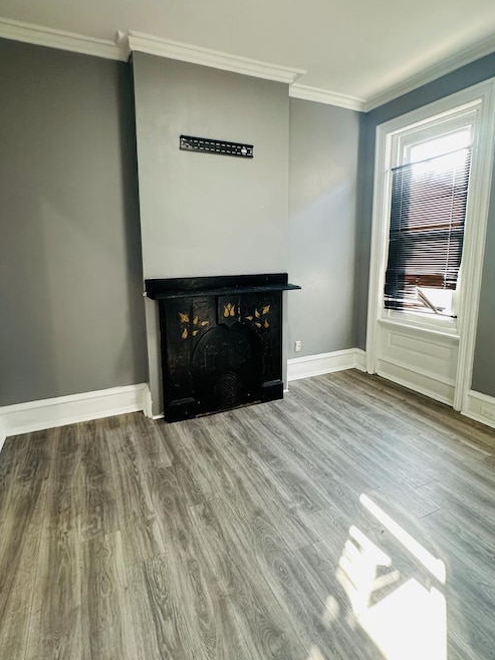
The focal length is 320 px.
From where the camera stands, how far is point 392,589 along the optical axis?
1440mm

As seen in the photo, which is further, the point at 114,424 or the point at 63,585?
the point at 114,424

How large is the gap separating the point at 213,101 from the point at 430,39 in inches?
63.9

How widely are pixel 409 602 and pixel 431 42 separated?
11.0ft

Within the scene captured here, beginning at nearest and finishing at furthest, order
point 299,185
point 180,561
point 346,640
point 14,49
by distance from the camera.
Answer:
point 346,640
point 180,561
point 14,49
point 299,185

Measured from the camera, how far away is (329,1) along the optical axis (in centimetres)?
180

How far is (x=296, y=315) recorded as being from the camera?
11.1ft

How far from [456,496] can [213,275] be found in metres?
2.12

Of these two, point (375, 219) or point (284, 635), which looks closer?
point (284, 635)

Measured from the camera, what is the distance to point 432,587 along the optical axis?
1.46m

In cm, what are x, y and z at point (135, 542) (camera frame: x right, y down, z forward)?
(-54, 99, 160)

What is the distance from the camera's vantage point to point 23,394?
7.88ft

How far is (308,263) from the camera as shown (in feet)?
11.0

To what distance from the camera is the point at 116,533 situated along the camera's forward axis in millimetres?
1645

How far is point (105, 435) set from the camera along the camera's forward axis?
244cm

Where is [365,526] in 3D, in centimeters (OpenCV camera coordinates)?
(58, 96, 174)

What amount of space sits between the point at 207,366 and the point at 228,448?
0.69m

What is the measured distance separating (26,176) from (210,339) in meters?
1.79

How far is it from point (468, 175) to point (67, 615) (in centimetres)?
362

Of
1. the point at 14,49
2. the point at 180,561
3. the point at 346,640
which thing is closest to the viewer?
the point at 346,640

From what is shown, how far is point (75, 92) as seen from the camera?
7.02ft

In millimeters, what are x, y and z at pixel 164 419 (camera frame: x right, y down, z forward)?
(-690, 714, 2686)

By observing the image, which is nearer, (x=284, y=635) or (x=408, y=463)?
(x=284, y=635)
